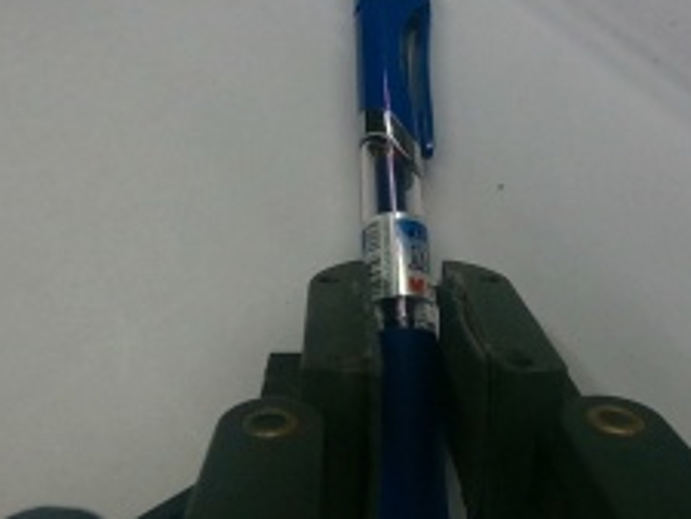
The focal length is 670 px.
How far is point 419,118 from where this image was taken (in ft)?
0.401

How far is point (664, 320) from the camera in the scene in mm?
115

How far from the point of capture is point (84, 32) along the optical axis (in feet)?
0.499

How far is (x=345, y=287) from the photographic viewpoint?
0.308ft

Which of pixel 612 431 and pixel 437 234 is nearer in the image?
pixel 612 431

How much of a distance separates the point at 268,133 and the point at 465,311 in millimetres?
67

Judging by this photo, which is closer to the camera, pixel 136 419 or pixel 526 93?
pixel 136 419

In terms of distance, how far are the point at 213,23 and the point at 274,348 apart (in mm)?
78

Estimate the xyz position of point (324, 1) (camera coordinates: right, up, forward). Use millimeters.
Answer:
(-5, 58, 151)

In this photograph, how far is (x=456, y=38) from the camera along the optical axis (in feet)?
0.469

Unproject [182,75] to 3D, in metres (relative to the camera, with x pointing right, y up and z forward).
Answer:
(-0.035, 0.040, 0.145)

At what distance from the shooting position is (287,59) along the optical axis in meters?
0.144

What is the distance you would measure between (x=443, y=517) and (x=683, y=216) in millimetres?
76

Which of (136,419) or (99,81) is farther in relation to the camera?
(99,81)

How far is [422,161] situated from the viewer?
0.121 meters

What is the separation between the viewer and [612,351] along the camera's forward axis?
4.46 inches

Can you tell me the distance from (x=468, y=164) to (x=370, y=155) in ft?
0.098
